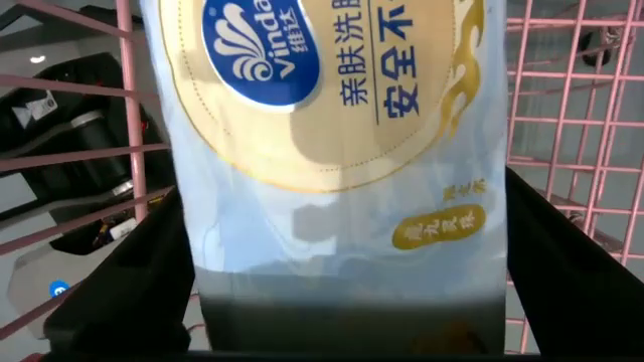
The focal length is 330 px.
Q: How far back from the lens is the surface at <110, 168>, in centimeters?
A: 66.0 cm or so.
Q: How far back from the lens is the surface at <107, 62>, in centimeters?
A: 58.6 cm or so.
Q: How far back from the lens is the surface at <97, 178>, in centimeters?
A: 66.1 cm or so.
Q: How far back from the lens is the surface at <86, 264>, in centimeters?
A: 66.2 cm or so.
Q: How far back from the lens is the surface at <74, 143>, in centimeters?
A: 63.6 cm or so.
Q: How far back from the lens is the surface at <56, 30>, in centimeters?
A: 58.5 cm or so.
